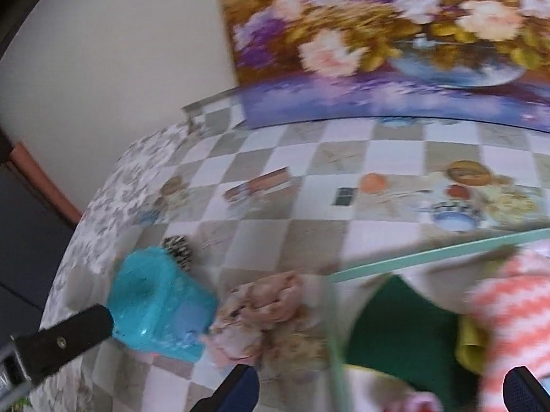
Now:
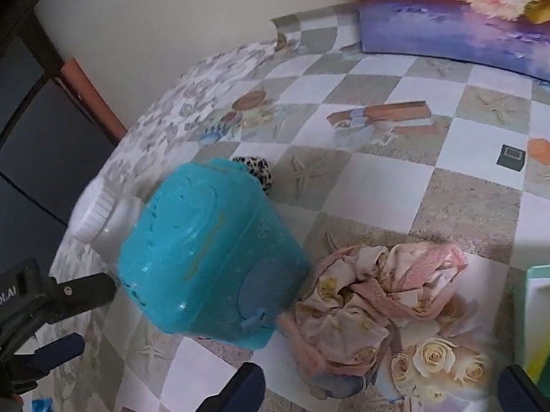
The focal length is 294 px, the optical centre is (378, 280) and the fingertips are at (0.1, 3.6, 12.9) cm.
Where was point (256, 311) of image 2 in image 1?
[186, 335]
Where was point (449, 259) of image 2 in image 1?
[290, 281]
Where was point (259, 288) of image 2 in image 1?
[184, 322]
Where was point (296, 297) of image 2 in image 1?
[212, 325]
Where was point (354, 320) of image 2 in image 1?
[239, 330]
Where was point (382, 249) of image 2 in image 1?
[251, 284]
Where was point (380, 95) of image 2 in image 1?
[258, 168]
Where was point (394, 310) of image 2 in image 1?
[260, 319]
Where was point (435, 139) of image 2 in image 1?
[291, 197]
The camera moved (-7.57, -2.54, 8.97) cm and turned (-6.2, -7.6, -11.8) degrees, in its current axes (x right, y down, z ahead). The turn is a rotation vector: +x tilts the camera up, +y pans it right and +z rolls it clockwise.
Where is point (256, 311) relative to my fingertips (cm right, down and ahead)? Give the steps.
In image 1: (186, 335)
Lens distortion: significant, but it mostly cancels in the depth
With the camera's turn undone = (186, 335) rotated by (6.2, 7.6, 11.8) degrees = (235, 267)
Parallax in y = 267 - 311 = -44 px
Pixels from centre = 267 - 280 = -13 px
Depth = (focal length · move down - pixels from centre · move ahead) / parallax = (294 · (-2.54) - (-13) · 8.97) / (-44) = (-746.76 - (-116.61)) / (-44) = -630.15 / (-44) = 14.3 cm
Right of the camera ≈ -6.3 cm
Down from the camera ≈ 1.6 cm
From the fingertips = (right, down, depth) - fingertips = (-6.3, 1.6, 14.3) - (0.1, 3.6, 12.9) = (-6.4, -2.0, 1.4) cm
If I closed now, would that point be between the fingertips? no
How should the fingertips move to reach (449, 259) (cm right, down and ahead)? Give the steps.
In image 1: (290, 281)
Lens distortion: small
With the camera's turn undone = (290, 281) rotated by (6.2, 7.6, 11.8) degrees = (335, 236)
Parallax in x = 335 - 449 = -114 px
Pixels from centre = 335 - 378 = -43 px
Depth = (focal length · move right - pixels from centre · move ahead) / parallax = (294 · (-7.57) - (-43) · 8.97) / (-114) = (-2225.58 - (-385.71)) / (-114) = -1839.87 / (-114) = 16.1 cm
Right of the camera = (x - centre x) · depth / focal length = (449 - 378) · 16.1 / 294 = 3.9 cm
Down from the camera = (y - centre y) · depth / focal length = (259 - 280) · 16.1 / 294 = -1.2 cm
From the fingertips = (right, down, depth) - fingertips = (3.9, -1.2, 16.1) - (0.1, 3.6, 12.9) = (3.8, -4.8, 3.2) cm
If I closed now, would that point be between the fingertips? no
